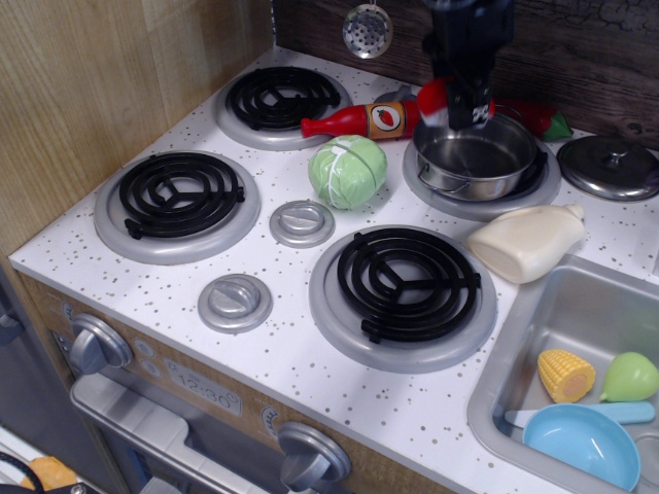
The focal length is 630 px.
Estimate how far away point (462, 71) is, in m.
0.433
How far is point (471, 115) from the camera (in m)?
0.434
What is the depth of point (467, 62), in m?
0.437
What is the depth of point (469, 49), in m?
0.428
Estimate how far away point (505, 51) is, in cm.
43.5
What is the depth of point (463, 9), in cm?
39.9
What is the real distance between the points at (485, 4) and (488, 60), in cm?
4.3
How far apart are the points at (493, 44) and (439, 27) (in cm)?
3.9
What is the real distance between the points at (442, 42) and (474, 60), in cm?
2.6
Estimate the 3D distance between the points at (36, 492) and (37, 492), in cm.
0.0
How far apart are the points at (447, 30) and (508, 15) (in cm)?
4.1
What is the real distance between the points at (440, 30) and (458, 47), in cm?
1.9
